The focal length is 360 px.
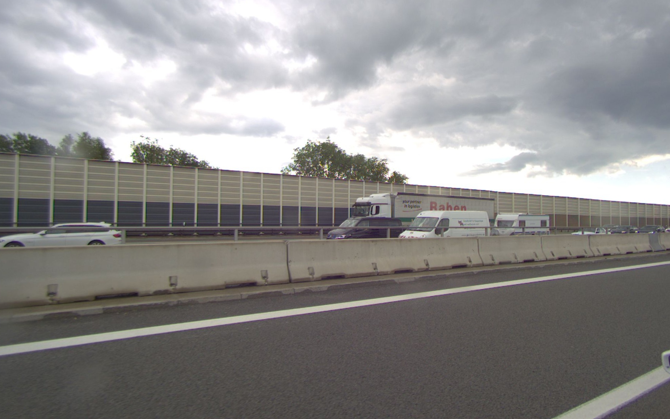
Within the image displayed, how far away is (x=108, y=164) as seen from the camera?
92.1 ft

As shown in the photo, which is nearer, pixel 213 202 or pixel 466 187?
pixel 213 202

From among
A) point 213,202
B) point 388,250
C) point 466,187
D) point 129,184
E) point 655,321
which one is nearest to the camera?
point 655,321

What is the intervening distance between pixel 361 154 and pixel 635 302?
1929 inches

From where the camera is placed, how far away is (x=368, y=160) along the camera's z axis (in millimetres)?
58521

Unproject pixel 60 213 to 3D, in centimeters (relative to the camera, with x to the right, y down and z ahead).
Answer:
(-2044, 28, 2646)

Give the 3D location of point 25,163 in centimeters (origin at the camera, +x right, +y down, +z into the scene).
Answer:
(-2221, -317, 2548)

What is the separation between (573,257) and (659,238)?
9.38 metres

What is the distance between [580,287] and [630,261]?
265 inches

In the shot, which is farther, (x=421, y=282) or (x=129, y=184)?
(x=129, y=184)

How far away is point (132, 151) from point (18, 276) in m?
77.0

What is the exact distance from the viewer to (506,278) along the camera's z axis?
8.41m

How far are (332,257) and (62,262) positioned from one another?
4.80 meters

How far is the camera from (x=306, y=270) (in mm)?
7454

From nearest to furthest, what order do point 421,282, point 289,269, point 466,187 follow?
point 289,269 < point 421,282 < point 466,187

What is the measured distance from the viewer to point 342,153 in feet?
170

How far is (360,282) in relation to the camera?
7.52 meters

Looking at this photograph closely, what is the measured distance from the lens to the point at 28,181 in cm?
2555

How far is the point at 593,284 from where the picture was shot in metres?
7.90

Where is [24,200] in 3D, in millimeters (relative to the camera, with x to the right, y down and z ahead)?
(-22220, -598, 25400)

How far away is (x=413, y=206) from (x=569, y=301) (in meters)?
26.1

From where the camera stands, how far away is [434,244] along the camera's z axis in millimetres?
9581
